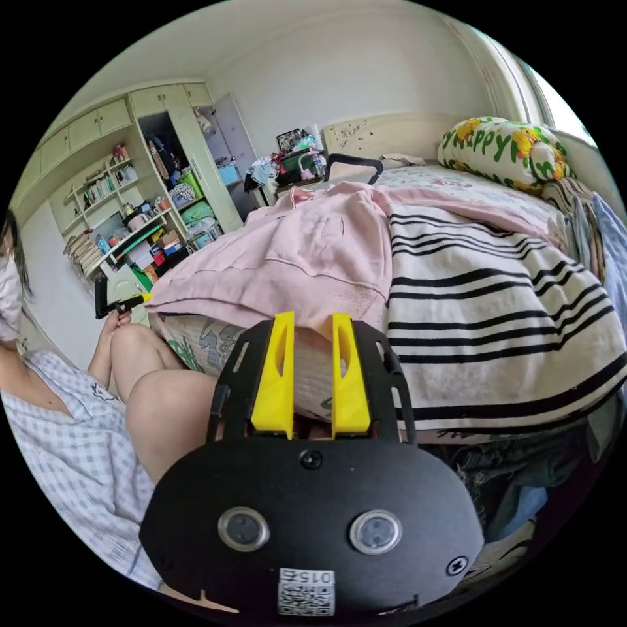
Input: From this vantage point, how far off is the hoodie at (x=300, y=248)?
Output: Its depth is about 298 millimeters.
Input: Could you figure out which of point (x=424, y=198) and point (x=424, y=250) is farther away?
Output: Point (x=424, y=198), it's more distant.
Input: Compute the depth of point (x=289, y=300) in camera coordinates.
Output: That's 228 millimeters.
Input: Range to point (x=347, y=405)?
Output: Roughly 65 millimeters from the viewpoint.
Input: what is distance of point (x=261, y=162) to the camera
Output: Roughly 1754 millimeters from the viewpoint.
